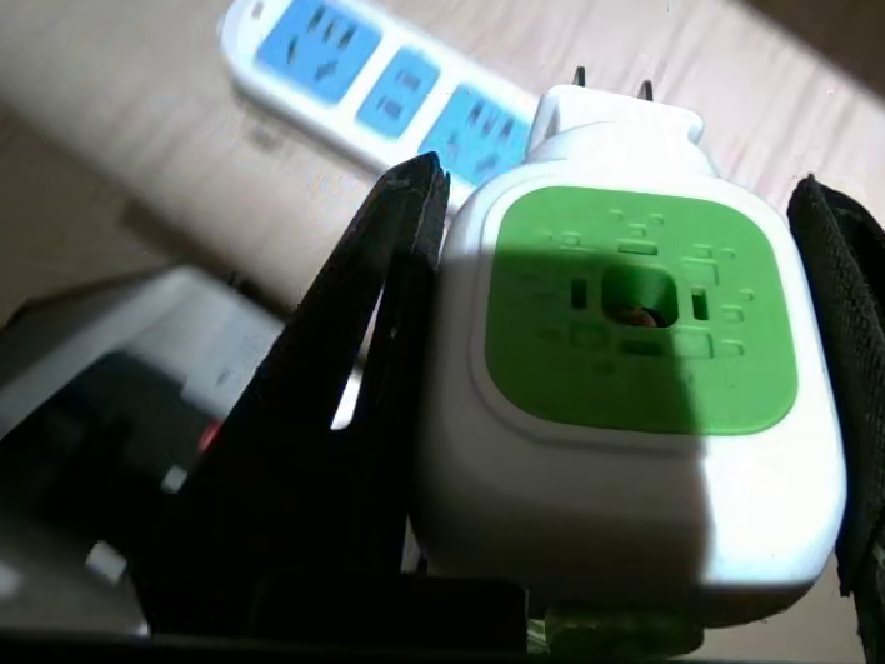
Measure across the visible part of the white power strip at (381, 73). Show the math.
Physical span ≈ 5.2 cm
Edge pixels: (338, 148), (409, 25)
Span in the image = √((409 − 338)² + (148 − 25)²) = 142 px
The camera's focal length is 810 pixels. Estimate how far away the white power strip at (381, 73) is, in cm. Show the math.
Depth = focal length × physical span ÷ span in the image = 810 × 5.2 ÷ 142 = 29.7 cm
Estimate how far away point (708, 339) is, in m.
0.083
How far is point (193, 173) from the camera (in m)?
0.302
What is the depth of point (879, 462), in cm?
8.0
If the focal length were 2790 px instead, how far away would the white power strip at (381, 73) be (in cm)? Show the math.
Depth = focal length × physical span ÷ span in the image = 2790 × 5.2 ÷ 142 = 102.2 cm
